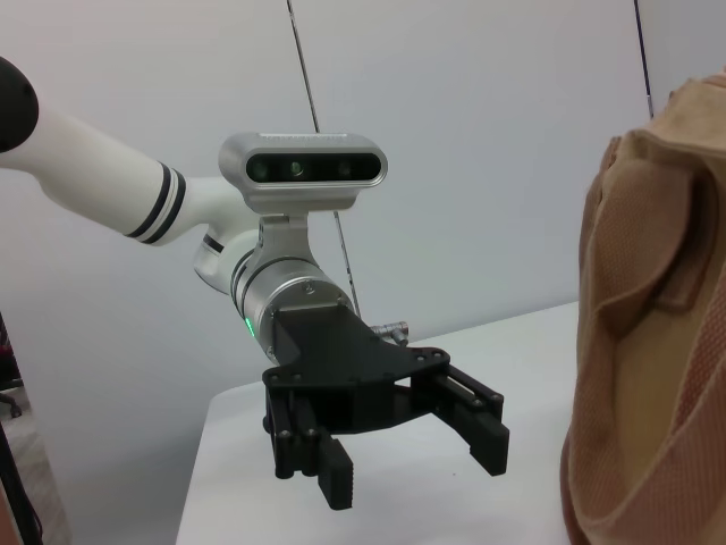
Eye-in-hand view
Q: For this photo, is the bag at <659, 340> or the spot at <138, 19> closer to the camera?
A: The bag at <659, 340> is the nearer one.
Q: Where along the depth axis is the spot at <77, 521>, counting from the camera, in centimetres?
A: The camera is 81.6 centimetres from the spot at <77, 521>.
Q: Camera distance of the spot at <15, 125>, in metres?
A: I'd say 0.402 metres.
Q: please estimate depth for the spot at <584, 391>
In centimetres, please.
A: Looks like 29.9 centimetres.
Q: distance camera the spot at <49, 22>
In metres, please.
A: 0.723 metres or so.
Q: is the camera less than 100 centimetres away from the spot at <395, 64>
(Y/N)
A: Y
